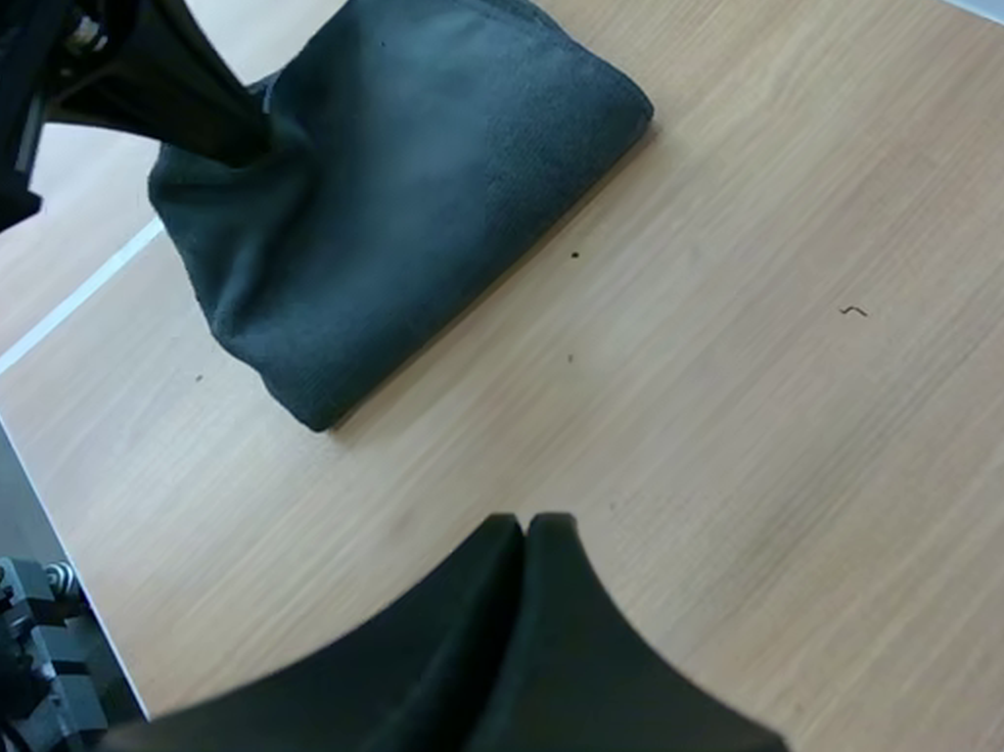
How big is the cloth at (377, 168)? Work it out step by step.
Real size ~ 20.5 cm
Endpoints: (210, 322), (545, 15)
Apparent size = sqrt((545 - 210)**2 + (322 - 15)**2) = 454 px
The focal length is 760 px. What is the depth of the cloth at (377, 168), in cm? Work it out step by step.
Distance = focal length * real size / apparent size = 760 * 20.5 / 454 = 34.3 cm
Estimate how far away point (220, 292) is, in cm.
33.1
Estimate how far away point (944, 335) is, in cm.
27.7
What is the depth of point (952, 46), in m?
0.329
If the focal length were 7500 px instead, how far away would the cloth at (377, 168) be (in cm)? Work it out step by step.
Distance = focal length * real size / apparent size = 7500 * 20.5 / 454 = 338.7 cm
